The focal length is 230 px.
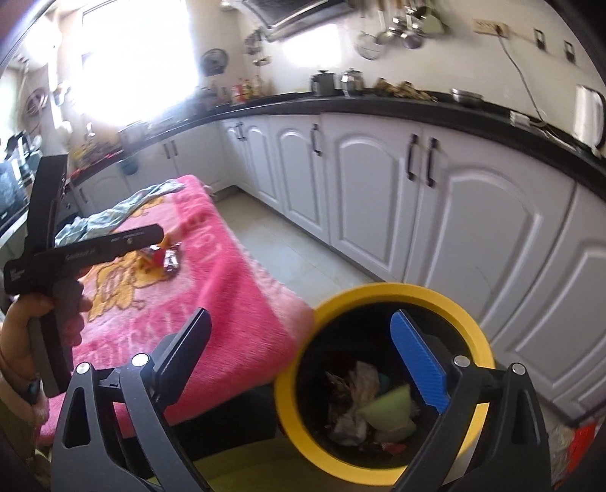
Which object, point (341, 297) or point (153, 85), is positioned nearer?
point (341, 297)

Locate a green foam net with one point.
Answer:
(390, 407)

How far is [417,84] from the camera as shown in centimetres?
79.6

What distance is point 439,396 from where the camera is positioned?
2.45 inches

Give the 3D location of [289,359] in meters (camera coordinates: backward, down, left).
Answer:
(-0.228, 0.118, 0.012)

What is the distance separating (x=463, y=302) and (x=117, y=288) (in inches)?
33.92

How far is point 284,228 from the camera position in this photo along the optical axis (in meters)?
1.43

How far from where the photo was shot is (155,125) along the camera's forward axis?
1556 mm

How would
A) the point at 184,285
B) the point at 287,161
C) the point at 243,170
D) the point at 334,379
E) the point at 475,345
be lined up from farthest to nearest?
1. the point at 243,170
2. the point at 287,161
3. the point at 334,379
4. the point at 184,285
5. the point at 475,345

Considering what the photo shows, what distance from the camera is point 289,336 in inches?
9.23

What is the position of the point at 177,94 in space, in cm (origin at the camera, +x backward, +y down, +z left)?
(-161.9, -147.6, 117.8)

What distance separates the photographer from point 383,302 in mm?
322

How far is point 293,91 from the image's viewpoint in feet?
5.00

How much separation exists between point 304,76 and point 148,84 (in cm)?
147.0

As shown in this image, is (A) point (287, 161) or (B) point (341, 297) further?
(A) point (287, 161)

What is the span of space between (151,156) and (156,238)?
1.69m

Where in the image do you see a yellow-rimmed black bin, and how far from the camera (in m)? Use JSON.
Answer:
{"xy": [382, 291], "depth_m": 0.319}

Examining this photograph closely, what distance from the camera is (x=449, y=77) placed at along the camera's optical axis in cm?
64.6

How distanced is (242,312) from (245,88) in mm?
2118
